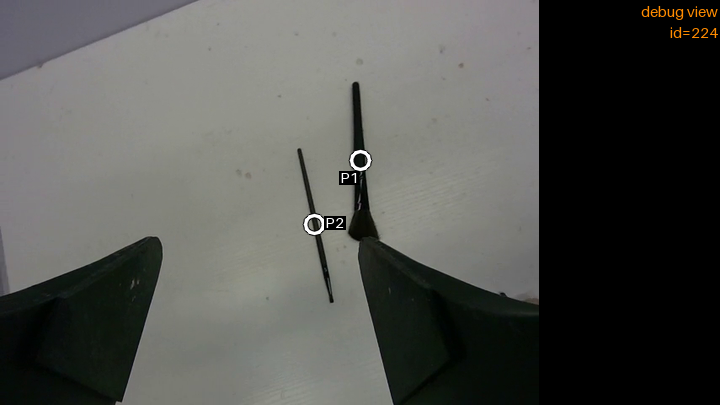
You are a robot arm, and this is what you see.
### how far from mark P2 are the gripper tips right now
7.8in.

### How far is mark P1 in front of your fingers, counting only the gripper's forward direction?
6.7in.

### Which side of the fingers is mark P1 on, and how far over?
3.8in to the right.

